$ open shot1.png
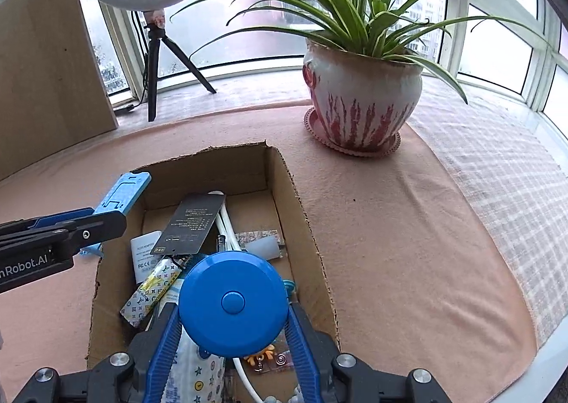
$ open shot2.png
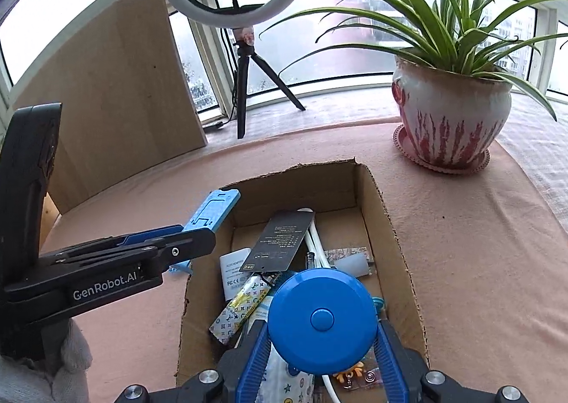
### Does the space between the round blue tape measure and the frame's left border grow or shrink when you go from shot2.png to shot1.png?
shrink

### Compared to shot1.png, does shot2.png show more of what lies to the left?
yes

